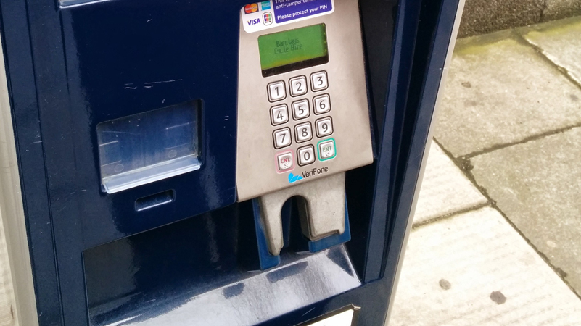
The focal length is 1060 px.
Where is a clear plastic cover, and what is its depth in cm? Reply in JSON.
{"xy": [149, 146], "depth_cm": 79.1}
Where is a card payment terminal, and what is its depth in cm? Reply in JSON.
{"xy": [302, 109], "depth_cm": 83.5}
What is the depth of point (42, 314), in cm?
79.7
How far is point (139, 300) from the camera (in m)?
0.880
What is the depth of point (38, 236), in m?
0.765
